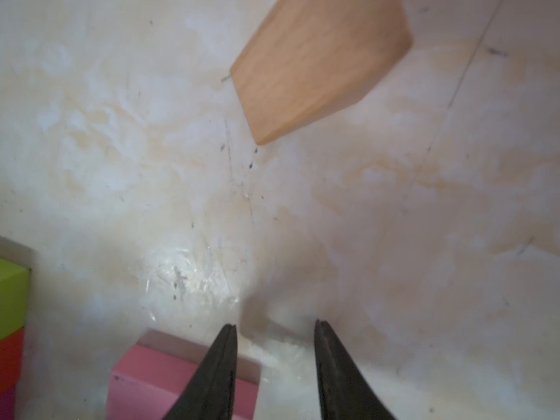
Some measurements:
What is the distance between the camera and point <525, 407>? Measure in cm.
approx. 10cm
nearer the camera? point <210, 50> or point <259, 352>
point <210, 50>
Estimate the distance from the camera to point <512, 93>. Measure in cm.
approx. 8cm
what depth is point <476, 259> at
Measure in cm.
approx. 9cm
Tell me if point <121, 29> is nearer to the camera than 14cm.
yep
